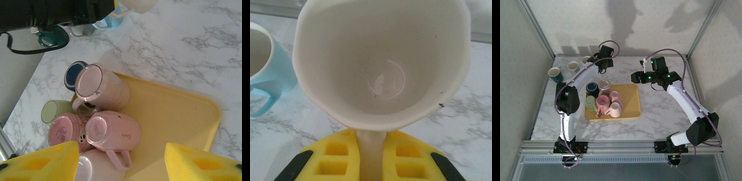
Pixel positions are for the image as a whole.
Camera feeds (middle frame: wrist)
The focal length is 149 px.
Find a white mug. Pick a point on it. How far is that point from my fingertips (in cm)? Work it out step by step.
Where the fingertips would meet: pixel (371, 135), depth ≈ 9.5 cm
White mug: pixel (382, 60), depth ≈ 13.1 cm
Forward = object depth - fingertip depth = 13.1 - 9.5 = 3.6 cm
Right of the fingertips ≈ 1.0 cm
Down from the fingertips ≈ -5.6 cm
Straight-line distance = √(forward² + right² + down²) = √(3.6² + 1.0² + (-5.6)²) = 6.7 cm
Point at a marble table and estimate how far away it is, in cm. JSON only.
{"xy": [477, 113], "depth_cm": 28.5}
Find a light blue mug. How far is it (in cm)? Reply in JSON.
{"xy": [265, 71], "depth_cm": 17.0}
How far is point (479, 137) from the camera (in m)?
0.272
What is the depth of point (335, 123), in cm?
25.7
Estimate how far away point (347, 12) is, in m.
0.091
